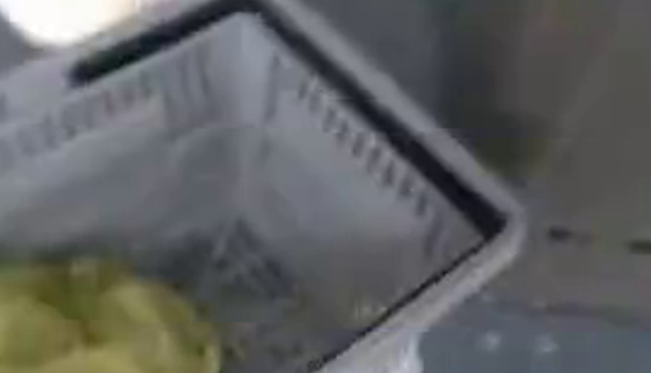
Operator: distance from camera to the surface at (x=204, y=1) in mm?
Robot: Roughly 635 millimeters.
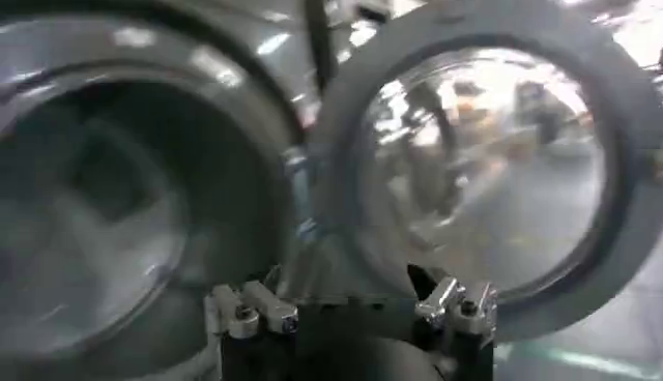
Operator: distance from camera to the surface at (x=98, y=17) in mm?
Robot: Roughly 350 millimeters.
